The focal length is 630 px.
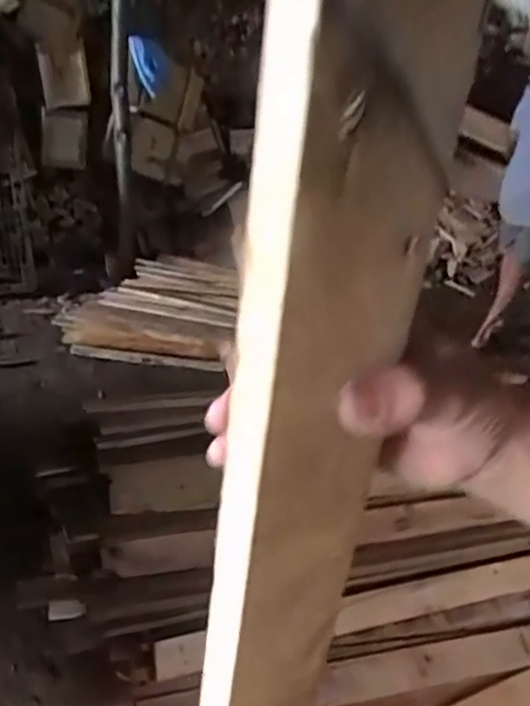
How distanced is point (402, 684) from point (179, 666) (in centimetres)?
44.8

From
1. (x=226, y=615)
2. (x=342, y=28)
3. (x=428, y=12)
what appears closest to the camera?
(x=342, y=28)

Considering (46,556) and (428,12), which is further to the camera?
(46,556)

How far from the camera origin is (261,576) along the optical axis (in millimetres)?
245

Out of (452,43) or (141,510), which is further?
(141,510)

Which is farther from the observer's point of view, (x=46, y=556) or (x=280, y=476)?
(x=46, y=556)

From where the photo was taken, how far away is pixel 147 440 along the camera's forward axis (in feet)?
4.32

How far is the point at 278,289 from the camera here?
0.19 meters

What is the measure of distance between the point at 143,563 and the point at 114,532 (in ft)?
0.29

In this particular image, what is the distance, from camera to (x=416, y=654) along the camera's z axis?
126.8cm

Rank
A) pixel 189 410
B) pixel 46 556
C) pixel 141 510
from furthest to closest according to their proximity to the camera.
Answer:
pixel 46 556
pixel 189 410
pixel 141 510

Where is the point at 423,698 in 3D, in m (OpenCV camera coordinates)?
(0.312, 0.684, 1.209)

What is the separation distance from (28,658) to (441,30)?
1.69 m

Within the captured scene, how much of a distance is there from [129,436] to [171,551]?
25.6 centimetres

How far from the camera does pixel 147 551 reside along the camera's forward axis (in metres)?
1.23

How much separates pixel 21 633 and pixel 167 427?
693mm

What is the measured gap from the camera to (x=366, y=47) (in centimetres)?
17.2

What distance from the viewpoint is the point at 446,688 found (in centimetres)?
123.0

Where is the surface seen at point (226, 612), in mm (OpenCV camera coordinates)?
(-16, 110, 257)

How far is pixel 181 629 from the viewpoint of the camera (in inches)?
45.25

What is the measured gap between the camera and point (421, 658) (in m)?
1.26

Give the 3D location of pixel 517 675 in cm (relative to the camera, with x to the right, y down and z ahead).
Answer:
(52.6, 67.4, 128.8)

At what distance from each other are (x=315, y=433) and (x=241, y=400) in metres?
0.03
